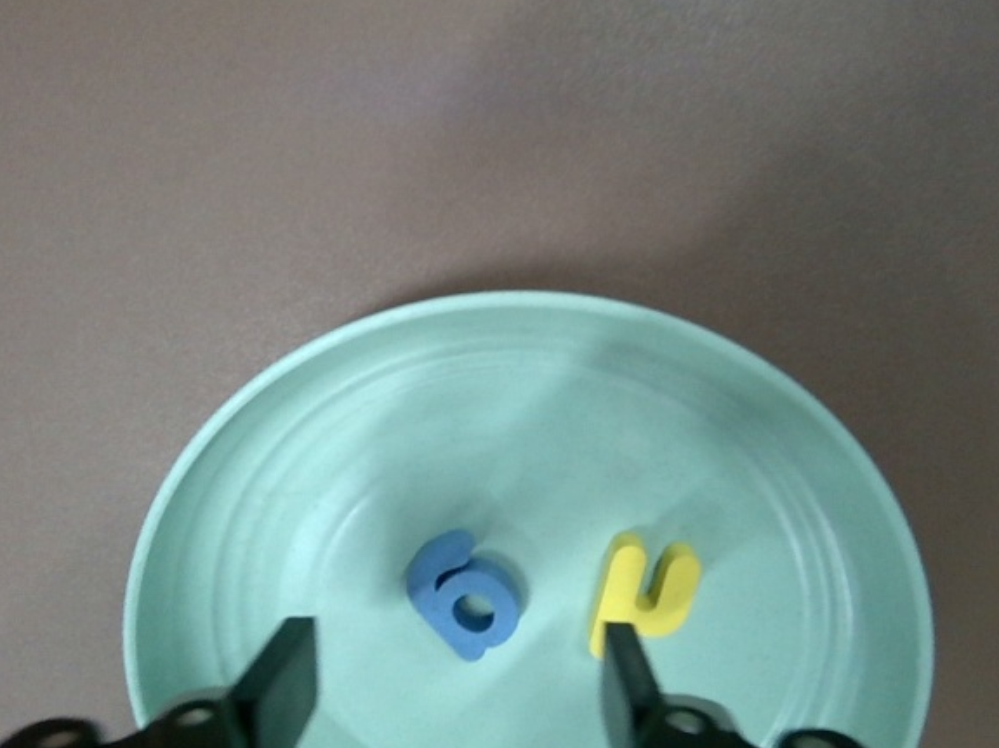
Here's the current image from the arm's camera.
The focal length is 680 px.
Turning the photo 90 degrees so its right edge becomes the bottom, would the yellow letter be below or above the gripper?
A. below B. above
A

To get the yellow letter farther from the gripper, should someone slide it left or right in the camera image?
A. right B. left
A

